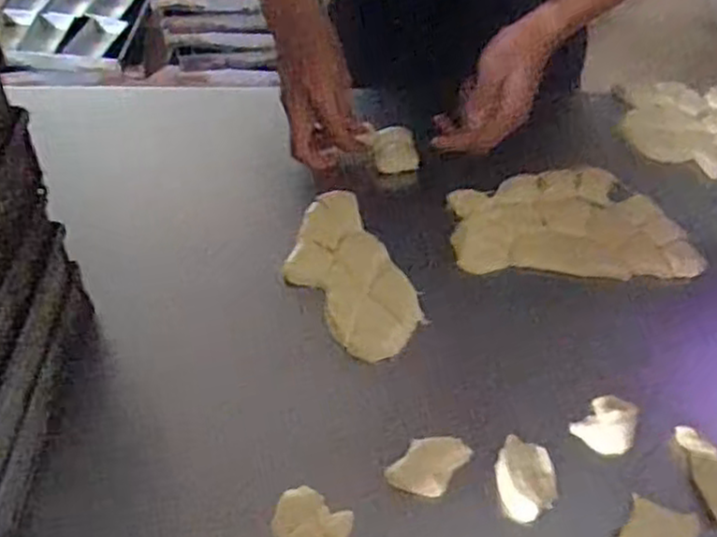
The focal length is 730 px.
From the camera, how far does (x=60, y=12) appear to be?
2.306 m

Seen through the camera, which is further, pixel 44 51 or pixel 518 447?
pixel 44 51

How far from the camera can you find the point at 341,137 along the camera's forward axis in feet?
2.365

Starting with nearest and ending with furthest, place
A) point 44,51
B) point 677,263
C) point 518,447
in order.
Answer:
point 518,447 → point 677,263 → point 44,51

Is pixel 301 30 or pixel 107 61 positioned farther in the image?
pixel 107 61

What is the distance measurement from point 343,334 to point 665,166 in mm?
408

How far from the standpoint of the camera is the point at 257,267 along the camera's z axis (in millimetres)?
799

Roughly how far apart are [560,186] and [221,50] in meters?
1.663

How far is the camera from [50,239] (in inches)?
21.24

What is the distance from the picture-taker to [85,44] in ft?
7.234

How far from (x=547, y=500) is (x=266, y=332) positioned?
372 millimetres

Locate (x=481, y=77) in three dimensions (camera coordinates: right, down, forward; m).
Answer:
(0.111, -0.173, 0.657)

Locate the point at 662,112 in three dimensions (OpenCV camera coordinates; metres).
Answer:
(0.339, -0.174, 0.812)

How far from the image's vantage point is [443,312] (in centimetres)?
79.4

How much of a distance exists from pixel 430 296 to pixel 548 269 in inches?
6.39

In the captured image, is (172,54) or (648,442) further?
(172,54)

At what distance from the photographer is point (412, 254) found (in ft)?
2.615

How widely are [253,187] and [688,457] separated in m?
0.494

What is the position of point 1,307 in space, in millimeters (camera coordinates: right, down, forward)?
(-230, 25, 469)

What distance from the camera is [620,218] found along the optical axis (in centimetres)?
70.1

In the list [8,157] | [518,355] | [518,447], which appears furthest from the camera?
[518,355]

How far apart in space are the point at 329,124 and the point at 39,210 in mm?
296

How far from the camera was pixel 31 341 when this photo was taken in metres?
0.513
